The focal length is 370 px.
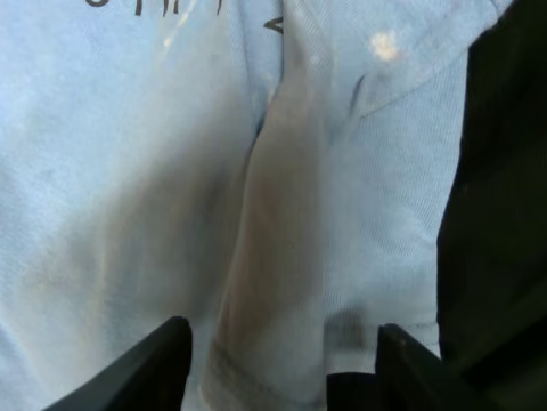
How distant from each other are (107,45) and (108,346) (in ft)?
0.346

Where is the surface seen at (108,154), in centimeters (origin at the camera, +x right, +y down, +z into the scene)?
(-5.9, -1.8, 13.4)

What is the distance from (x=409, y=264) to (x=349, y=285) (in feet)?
0.069

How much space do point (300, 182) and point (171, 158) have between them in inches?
1.86

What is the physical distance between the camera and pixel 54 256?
13.8cm

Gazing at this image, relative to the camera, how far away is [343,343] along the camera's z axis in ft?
0.377

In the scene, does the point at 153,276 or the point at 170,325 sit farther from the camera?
the point at 153,276

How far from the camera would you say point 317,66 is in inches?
4.15

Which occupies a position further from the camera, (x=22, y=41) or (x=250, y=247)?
(x=22, y=41)

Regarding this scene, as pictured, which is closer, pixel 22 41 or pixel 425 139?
pixel 425 139

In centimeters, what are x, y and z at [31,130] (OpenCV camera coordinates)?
(-9.3, -2.9, 14.5)

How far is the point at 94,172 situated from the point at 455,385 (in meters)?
0.130

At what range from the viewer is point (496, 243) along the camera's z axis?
0.121 meters

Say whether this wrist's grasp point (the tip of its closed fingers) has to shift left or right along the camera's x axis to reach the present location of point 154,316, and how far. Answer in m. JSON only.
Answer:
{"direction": "left", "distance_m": 0.042}

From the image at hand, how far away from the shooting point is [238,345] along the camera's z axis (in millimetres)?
97

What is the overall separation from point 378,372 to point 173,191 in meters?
0.082

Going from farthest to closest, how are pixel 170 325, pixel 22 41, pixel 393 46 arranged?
pixel 22 41, pixel 393 46, pixel 170 325

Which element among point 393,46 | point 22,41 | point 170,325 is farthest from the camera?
point 22,41

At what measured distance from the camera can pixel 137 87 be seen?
13.0cm

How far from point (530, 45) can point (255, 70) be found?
90mm

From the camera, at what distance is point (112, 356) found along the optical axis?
124 millimetres

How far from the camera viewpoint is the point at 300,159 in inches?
4.01

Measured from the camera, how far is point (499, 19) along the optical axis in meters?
0.114

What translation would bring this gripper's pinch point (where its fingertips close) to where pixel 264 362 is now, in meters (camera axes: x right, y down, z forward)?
(-0.005, 0.006, 0.001)

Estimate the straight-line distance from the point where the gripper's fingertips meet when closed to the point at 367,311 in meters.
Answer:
0.033

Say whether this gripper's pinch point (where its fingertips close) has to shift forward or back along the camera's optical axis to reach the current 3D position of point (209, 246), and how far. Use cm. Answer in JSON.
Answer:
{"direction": "forward", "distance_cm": 2.8}

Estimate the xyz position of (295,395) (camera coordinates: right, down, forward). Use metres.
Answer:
(0.006, 0.049, 0.094)
